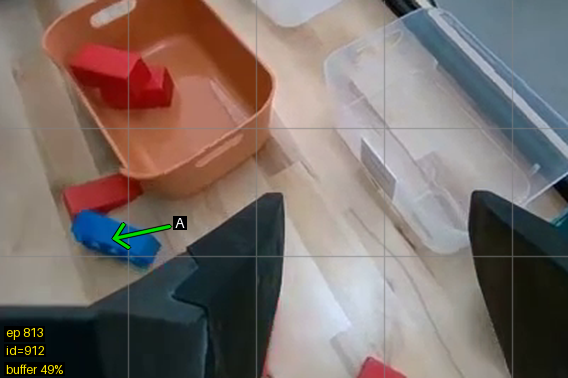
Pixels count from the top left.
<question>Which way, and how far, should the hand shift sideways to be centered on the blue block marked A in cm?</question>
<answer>18.3 left</answer>
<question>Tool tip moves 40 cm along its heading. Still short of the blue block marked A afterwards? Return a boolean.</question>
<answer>false</answer>
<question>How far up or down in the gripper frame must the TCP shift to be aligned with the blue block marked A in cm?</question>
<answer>15.0 down</answer>
